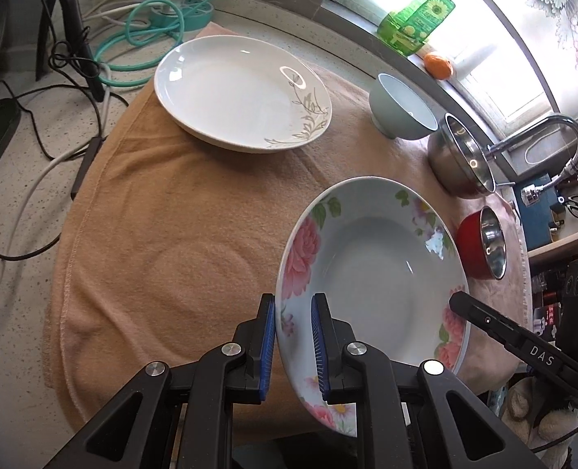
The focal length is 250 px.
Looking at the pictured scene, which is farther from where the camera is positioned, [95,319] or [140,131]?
[140,131]

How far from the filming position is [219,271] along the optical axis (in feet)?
0.583

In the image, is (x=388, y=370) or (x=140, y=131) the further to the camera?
(x=140, y=131)

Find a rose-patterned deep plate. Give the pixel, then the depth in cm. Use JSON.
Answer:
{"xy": [372, 275], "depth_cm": 17.9}

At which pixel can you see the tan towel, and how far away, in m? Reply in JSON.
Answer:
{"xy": [176, 229], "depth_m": 0.173}

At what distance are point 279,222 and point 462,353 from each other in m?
0.196

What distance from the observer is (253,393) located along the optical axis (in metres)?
0.066

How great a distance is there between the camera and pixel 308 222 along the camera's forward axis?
0.137 metres

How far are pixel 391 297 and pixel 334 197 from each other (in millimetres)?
96

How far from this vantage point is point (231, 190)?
20.0cm

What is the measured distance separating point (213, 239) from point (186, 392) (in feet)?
0.425

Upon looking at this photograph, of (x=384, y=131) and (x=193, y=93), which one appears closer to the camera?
(x=193, y=93)

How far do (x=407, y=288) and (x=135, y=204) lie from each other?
226 mm

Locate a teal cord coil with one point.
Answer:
[151, 33]

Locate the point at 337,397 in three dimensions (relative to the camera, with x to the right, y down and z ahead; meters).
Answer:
(0.015, 0.052, 0.067)

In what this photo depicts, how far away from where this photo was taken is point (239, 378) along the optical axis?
0.227 ft

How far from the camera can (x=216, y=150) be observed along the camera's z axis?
204mm

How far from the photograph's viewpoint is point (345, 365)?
0.244ft

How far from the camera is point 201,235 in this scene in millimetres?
180

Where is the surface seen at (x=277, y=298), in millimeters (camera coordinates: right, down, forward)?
(-5, 30, 115)

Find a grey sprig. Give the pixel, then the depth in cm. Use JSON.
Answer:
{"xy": [307, 123], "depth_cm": 24.3}
